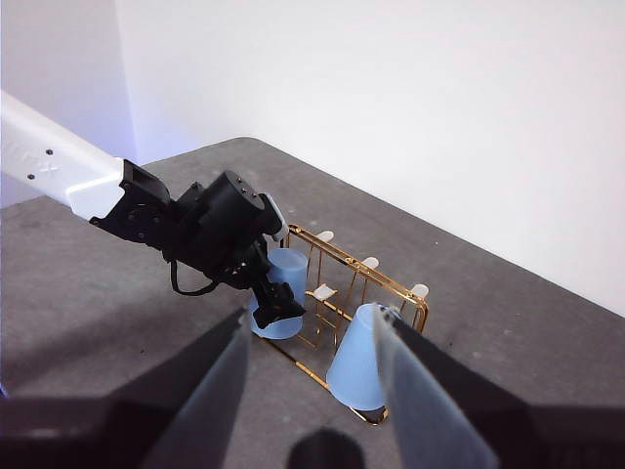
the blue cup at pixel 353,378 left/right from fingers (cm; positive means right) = 4
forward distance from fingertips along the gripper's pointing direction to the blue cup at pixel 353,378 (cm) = 31
